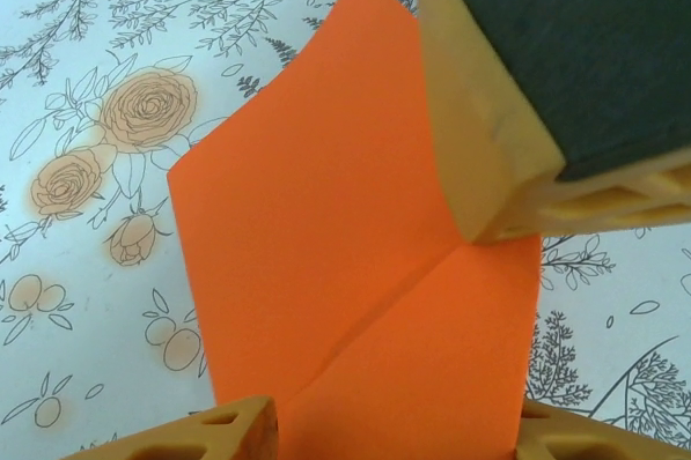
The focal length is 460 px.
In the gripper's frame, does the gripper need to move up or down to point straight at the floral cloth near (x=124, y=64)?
up
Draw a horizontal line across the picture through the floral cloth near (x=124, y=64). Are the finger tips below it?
yes
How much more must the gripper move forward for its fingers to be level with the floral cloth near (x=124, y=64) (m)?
0.133
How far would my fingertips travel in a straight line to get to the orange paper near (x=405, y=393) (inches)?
0.7
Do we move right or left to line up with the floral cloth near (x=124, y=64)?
left
